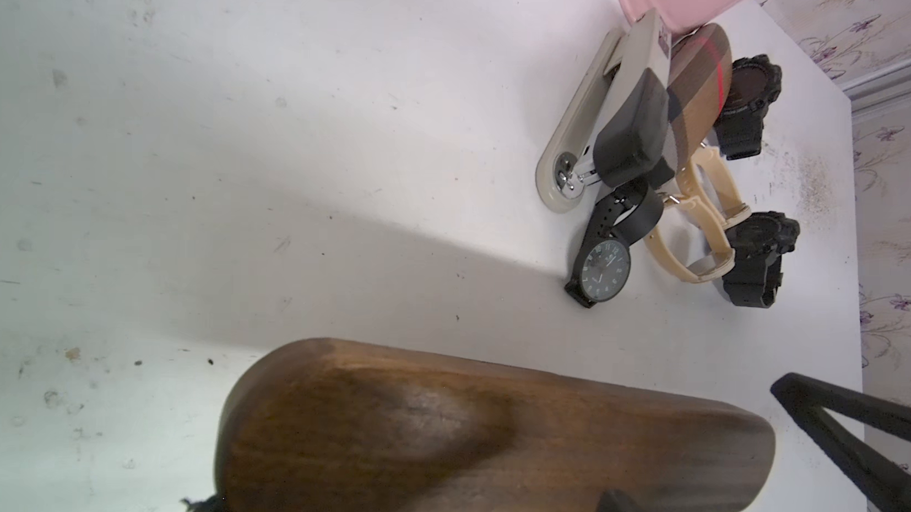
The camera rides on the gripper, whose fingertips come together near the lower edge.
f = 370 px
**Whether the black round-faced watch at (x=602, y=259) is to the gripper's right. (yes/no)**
Yes

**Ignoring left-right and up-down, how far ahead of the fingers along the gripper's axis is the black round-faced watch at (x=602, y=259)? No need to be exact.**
About 16 centimeters.

